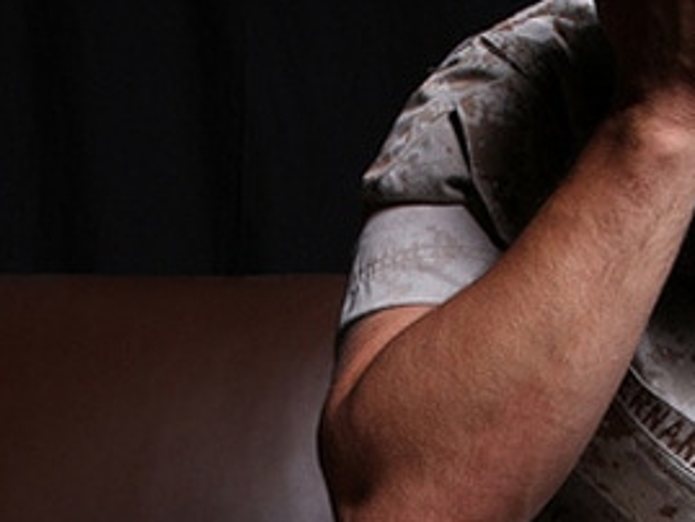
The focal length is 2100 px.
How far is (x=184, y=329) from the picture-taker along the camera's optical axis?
2301 millimetres

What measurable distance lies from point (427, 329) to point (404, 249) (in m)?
0.13

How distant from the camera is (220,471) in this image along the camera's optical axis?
2234mm

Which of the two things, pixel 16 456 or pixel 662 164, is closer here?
pixel 662 164

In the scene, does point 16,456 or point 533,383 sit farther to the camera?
point 16,456

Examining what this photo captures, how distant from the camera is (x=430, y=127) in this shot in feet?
4.78

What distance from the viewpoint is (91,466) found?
2.25m

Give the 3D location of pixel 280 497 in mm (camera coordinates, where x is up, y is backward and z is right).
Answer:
(-248, -2217, -70)

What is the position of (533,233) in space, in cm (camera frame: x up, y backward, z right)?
(2, -127, 11)

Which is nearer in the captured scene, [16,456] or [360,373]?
[360,373]

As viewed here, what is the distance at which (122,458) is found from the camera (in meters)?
2.25

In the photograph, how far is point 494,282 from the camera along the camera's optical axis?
1.27 meters

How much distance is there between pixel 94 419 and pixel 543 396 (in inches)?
43.1

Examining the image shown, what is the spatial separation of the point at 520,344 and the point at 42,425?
1.12 meters

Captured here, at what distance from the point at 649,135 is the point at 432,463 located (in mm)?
238

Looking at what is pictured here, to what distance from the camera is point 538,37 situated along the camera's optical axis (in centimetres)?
150

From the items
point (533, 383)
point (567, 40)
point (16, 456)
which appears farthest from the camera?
point (16, 456)

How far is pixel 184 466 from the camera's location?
2240mm

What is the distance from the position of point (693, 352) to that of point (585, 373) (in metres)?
0.18

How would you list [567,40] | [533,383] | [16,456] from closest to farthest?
[533,383] < [567,40] < [16,456]

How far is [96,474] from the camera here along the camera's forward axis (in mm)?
2247

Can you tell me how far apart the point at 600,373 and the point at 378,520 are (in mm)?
165

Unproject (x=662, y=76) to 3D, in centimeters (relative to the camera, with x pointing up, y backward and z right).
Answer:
(11, -124, 19)
